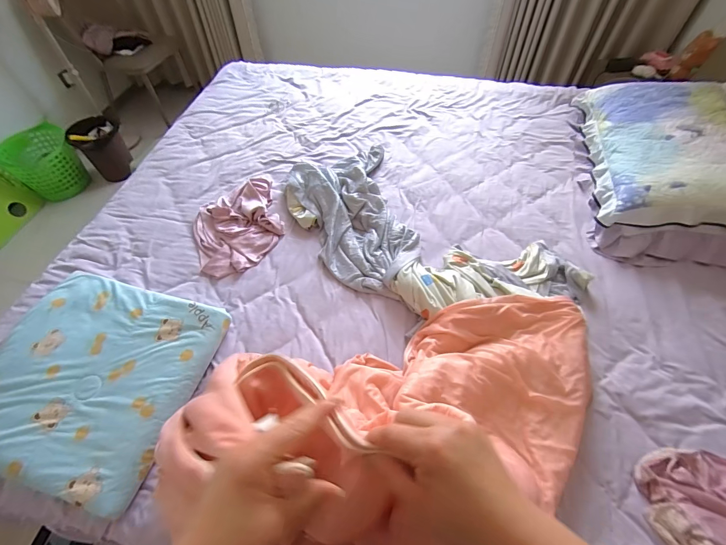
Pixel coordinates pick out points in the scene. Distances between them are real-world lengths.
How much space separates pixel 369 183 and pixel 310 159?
0.32 m

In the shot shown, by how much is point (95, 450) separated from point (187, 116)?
139.2 cm

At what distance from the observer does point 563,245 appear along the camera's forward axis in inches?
44.60

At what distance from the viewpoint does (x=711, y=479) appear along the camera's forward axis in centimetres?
77.1

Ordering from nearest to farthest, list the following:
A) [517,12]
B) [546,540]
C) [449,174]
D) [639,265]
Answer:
[546,540]
[639,265]
[449,174]
[517,12]

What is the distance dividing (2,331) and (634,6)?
295.1cm

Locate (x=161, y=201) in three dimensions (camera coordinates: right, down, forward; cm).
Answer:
(-73.3, -25.9, 129.0)

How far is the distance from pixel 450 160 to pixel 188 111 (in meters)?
1.23

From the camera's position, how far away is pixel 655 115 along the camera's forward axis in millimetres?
1196

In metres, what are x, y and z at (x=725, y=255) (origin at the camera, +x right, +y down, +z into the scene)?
(1.065, -0.049, 1.041)

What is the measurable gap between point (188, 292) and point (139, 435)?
1.341 feet

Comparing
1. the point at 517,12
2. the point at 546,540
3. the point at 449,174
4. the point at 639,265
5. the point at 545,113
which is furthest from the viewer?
the point at 517,12

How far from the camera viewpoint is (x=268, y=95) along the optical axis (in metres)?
1.69

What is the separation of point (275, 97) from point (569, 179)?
1.33 metres

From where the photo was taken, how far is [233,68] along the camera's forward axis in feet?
6.17

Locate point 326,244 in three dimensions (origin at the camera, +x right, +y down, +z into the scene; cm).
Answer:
(-11.7, -8.7, 112.1)

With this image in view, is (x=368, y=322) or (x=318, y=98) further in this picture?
(x=318, y=98)

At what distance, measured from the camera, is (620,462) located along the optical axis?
0.78m

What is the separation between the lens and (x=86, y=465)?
0.70 m

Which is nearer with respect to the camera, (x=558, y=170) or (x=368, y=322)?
(x=368, y=322)

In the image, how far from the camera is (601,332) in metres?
0.95

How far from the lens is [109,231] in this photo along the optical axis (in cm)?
118.3
